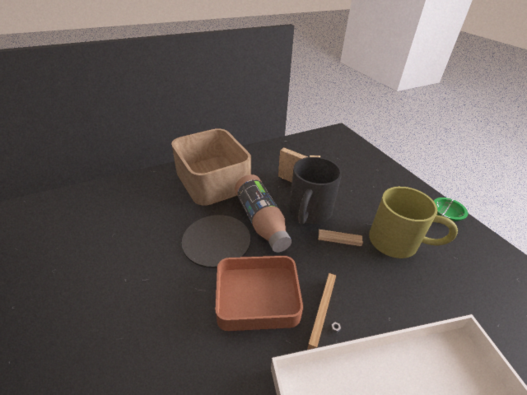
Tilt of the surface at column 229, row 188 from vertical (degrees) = 0°
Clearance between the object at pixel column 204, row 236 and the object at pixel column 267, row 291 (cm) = 0.6 cm
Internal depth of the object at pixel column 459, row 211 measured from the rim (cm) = 1.0 cm
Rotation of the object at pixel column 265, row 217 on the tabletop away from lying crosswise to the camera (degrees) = 68°
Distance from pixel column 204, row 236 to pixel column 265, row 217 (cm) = 10.0 cm
